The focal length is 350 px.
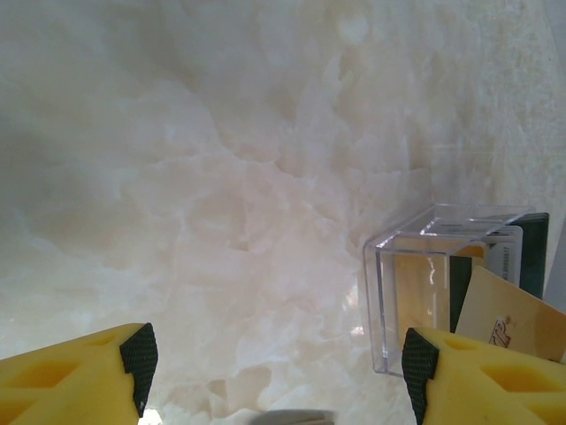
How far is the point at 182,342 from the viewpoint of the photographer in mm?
153

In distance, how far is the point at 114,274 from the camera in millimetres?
131

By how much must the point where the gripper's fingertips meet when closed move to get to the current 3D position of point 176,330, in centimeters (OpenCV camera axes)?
(-4.4, 1.6, 5.6)

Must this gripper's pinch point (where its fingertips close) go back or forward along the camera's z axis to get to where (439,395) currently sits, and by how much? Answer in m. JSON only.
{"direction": "back", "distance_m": 0.019}

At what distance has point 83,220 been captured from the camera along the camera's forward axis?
121 mm

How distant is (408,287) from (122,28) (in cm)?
22.6

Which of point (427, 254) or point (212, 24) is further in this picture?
point (427, 254)

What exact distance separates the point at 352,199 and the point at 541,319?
11.0 centimetres

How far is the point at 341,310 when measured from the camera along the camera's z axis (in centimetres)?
22.3

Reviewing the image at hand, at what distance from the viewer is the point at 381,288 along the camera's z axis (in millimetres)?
249

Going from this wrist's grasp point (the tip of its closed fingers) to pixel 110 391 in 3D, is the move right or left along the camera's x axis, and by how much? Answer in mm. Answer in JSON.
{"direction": "left", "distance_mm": 35}

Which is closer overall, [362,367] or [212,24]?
[212,24]

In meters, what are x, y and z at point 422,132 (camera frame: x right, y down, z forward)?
(0.106, -0.061, 0.254)

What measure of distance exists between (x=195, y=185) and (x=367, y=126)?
0.391ft

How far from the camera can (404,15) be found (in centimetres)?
22.1

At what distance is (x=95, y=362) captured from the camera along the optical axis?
0.224 feet

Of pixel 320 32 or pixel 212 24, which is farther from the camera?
pixel 320 32

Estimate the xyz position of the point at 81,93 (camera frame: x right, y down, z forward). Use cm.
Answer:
(-6.5, -4.1, 11.5)

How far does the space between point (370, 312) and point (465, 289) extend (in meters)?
0.064

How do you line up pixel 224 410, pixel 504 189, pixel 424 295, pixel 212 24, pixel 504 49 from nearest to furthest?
pixel 212 24
pixel 224 410
pixel 424 295
pixel 504 49
pixel 504 189

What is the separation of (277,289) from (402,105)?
150 mm

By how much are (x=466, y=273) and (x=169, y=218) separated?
0.607 ft

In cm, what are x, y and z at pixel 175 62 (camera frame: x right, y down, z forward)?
(-3.9, -5.9, 13.3)

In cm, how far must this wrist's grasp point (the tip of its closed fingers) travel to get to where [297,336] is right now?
11.2

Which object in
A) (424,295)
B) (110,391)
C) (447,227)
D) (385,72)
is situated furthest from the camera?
(447,227)

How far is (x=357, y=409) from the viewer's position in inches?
9.94

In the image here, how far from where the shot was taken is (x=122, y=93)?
12.3 centimetres
